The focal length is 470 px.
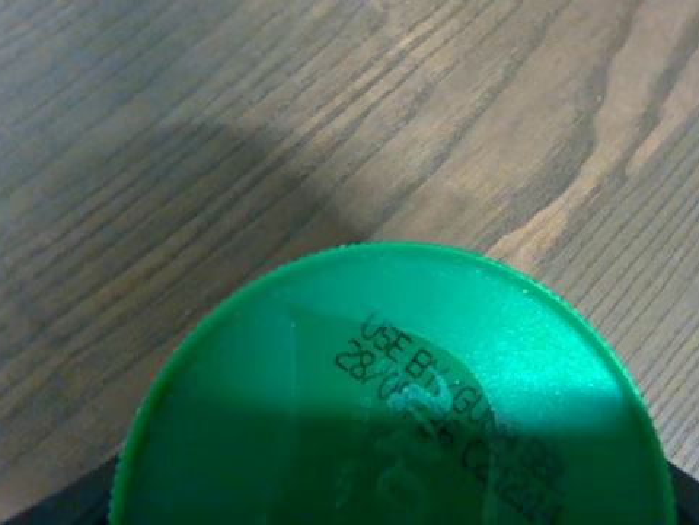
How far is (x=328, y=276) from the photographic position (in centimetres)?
6.2

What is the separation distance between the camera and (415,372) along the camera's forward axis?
0.061 metres

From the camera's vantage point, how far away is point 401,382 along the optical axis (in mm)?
61

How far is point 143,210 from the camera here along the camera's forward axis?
13.3cm

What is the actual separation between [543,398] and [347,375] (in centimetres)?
2.5

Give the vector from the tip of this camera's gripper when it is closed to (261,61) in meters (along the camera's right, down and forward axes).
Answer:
(-0.034, -0.095, 0.051)

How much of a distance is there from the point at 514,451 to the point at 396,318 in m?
0.022

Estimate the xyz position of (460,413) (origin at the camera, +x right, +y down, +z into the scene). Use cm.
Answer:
(1.4, 1.9, 6.0)

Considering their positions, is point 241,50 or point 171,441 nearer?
point 171,441

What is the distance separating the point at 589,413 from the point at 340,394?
0.104 ft

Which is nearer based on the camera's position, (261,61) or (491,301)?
(491,301)

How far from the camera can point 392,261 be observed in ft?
0.203

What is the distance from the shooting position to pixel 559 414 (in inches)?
2.29

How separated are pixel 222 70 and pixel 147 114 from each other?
0.083 ft

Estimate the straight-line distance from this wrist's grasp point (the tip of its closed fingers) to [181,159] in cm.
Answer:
9.3

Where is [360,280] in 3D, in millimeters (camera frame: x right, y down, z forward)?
(2, 2, 62)

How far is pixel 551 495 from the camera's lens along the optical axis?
57 millimetres

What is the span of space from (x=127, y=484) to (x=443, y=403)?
1.53 inches

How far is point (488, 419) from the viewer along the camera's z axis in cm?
5.9

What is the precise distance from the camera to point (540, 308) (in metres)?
0.060

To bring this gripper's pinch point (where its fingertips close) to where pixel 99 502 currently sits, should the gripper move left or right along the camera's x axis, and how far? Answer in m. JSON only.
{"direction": "left", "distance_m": 0.038}

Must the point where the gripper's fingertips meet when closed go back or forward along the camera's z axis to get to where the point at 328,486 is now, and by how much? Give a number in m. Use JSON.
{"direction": "back", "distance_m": 0.037}

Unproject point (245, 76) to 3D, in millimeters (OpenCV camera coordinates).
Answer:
(-31, -56, 145)

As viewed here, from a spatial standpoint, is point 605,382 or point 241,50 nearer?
point 605,382
